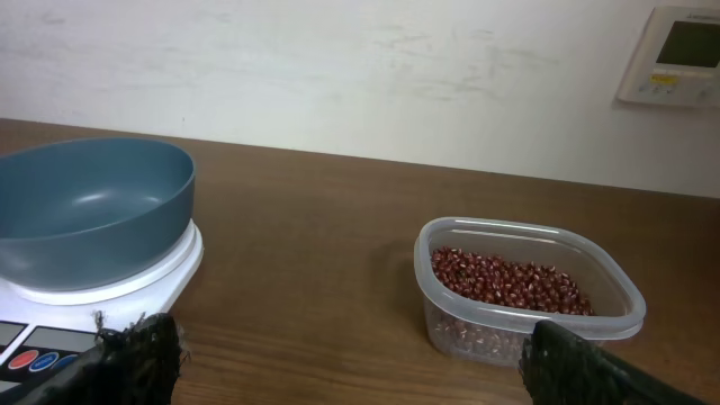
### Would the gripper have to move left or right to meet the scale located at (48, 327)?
Left.

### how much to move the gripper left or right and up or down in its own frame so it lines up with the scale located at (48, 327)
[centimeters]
Left by 22.2 centimeters and down by 11.9 centimeters.

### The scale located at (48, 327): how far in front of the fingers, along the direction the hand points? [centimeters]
~12.5 centimeters.

